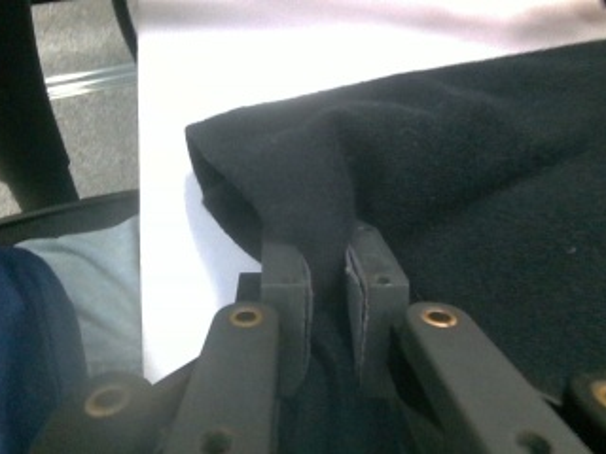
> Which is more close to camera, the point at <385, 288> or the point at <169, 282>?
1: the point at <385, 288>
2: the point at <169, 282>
1
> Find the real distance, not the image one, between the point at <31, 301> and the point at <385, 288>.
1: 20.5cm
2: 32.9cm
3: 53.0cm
1
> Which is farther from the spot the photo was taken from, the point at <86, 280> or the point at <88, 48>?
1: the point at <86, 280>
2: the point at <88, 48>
2
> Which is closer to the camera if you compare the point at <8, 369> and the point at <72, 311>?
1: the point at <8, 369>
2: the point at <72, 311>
1
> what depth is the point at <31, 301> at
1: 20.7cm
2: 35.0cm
1
